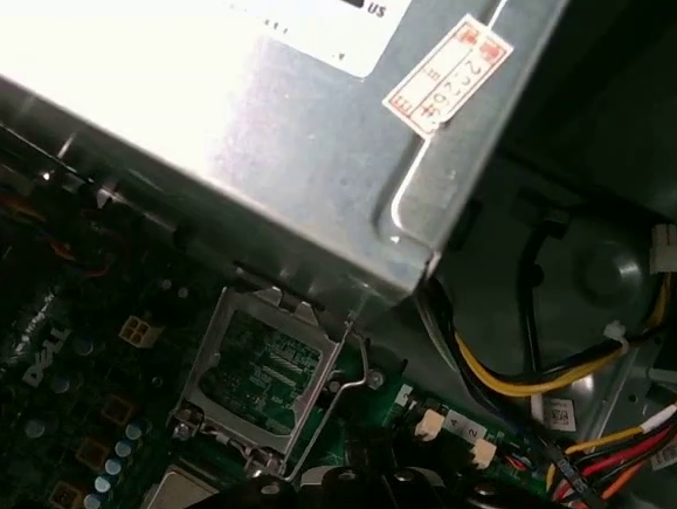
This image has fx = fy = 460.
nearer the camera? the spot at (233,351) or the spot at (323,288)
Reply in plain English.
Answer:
The spot at (323,288) is in front.
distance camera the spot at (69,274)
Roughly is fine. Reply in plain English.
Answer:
191 millimeters from the camera.
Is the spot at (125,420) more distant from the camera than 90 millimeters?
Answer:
yes
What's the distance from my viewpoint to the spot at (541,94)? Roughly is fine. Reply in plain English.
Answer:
That's 155 millimeters.
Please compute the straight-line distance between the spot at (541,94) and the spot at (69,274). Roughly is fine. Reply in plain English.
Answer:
They're about 194 millimeters apart.
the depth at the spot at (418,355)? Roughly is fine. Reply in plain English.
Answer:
Its depth is about 192 millimeters.
